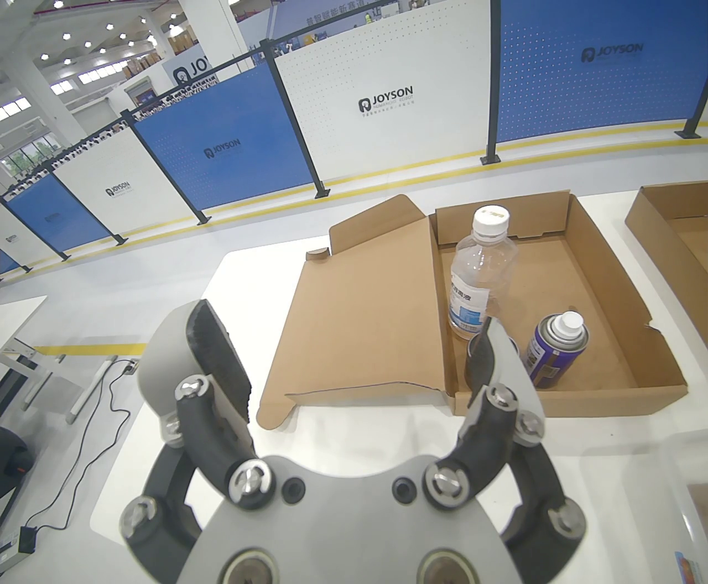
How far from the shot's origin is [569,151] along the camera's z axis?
1817mm

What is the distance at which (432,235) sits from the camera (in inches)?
17.27

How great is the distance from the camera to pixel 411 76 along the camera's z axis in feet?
5.76

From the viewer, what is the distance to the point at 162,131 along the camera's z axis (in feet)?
7.37

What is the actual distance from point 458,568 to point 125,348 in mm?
2395

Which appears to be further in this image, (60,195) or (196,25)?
(60,195)

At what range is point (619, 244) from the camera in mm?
383

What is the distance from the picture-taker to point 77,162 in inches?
101.28

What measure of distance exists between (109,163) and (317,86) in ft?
7.63

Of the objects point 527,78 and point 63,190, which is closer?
point 527,78

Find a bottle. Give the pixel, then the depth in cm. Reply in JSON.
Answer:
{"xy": [481, 276], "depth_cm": 26.3}

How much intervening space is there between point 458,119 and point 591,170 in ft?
3.22

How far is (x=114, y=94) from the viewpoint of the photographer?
2831 mm

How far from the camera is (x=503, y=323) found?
14.26 inches

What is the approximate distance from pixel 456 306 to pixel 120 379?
82.29 inches

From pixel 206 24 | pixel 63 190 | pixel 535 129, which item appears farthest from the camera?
pixel 63 190

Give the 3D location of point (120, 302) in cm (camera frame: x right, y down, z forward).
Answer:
(-202.6, -0.7, 227.1)

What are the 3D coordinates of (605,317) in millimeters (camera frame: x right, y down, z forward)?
(335, 18, 326)
